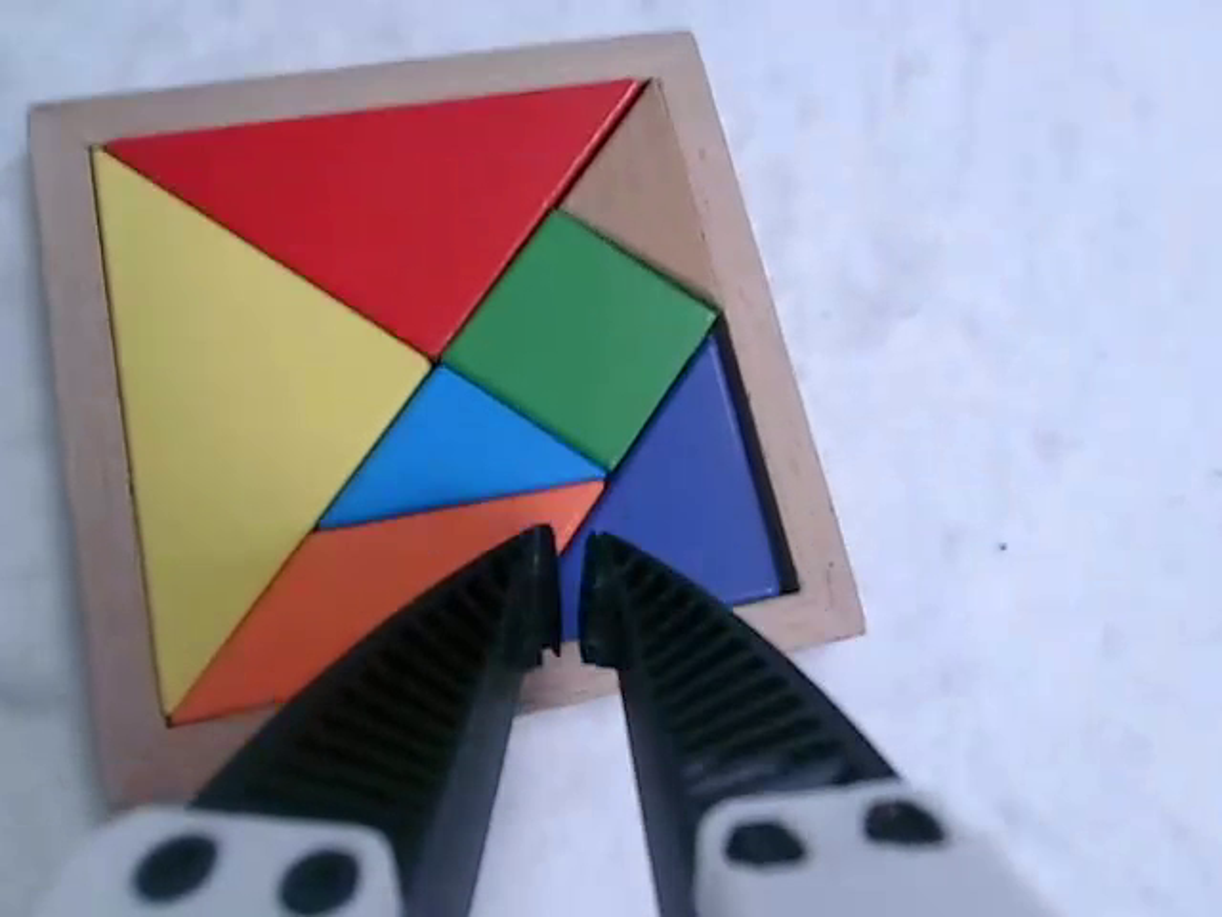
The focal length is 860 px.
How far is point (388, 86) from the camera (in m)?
0.16
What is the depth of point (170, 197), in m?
0.15
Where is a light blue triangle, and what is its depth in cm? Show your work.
Location: (461, 449)
Opposite edges: (439, 368), (463, 503)
Size in pixels = √((463 − 439)² + (503 − 368)²) = 137 px
Real size ≈ 2.3 cm
Depth = focal length × real size / size in pixels = 860 × 2.3 / 137 = 14.4 cm
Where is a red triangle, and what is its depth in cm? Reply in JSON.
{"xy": [382, 193], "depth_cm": 15.2}
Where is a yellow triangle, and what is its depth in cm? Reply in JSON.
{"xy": [231, 384], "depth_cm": 14.2}
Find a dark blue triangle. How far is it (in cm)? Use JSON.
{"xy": [686, 478], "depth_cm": 14.4}
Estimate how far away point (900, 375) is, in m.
0.16
